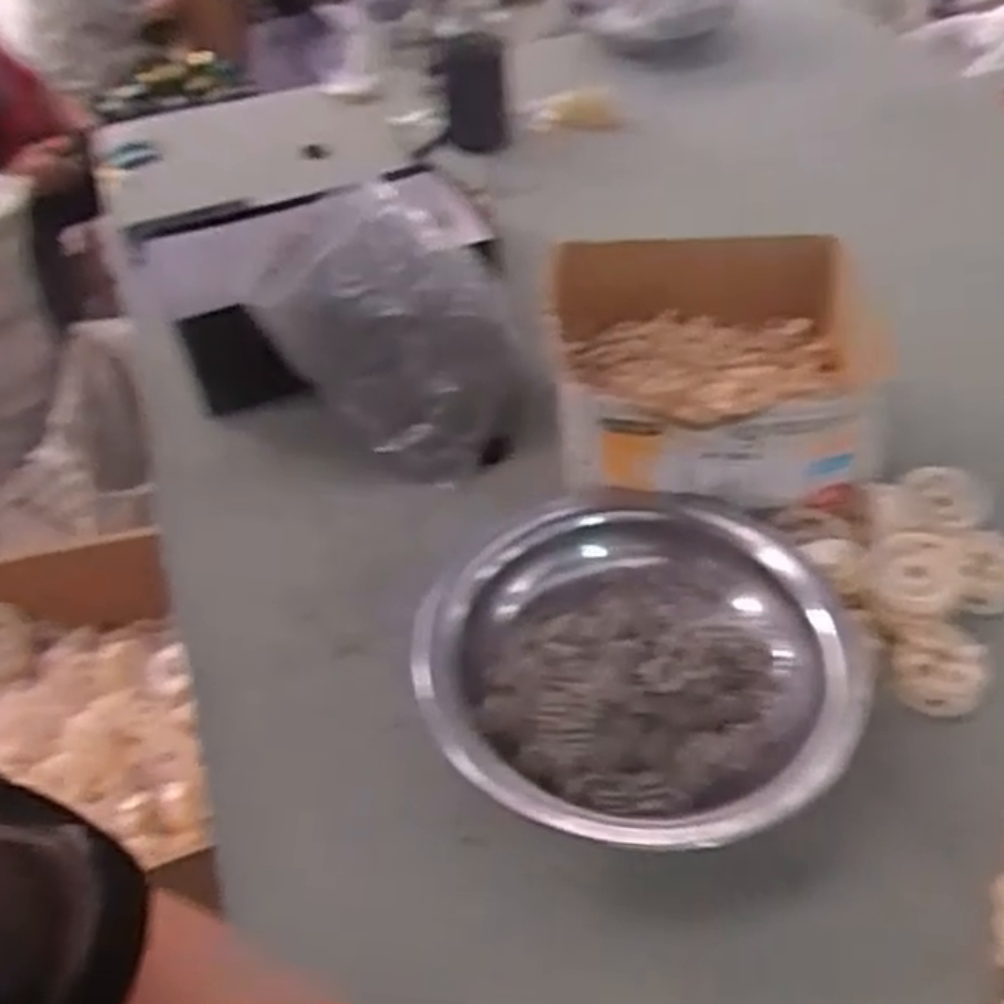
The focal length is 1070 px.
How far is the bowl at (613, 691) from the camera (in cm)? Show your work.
Endpoints: (410, 671), (874, 671)
True size ≈ 33.5 cm
Size in the image = 874 - 410 = 464 px
Distance = focal length · true size / size in the image = 1070 · 33.5 / 464 = 77.3 cm
